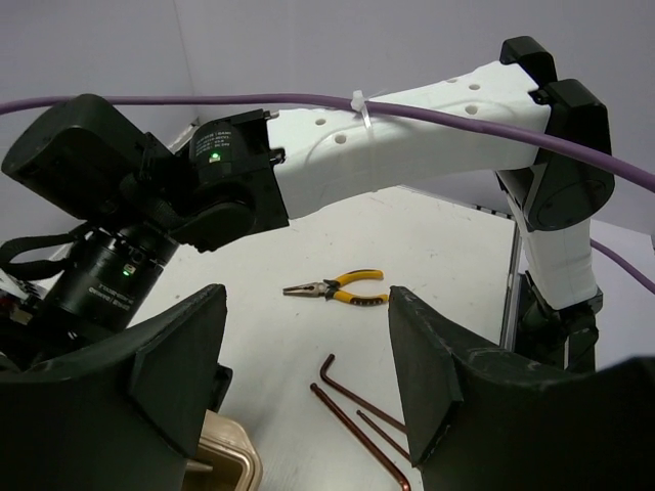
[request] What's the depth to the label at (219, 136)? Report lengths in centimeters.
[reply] 27.1 cm
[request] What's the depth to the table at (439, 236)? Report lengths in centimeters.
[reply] 72.5 cm
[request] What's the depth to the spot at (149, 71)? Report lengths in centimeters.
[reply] 76.5 cm
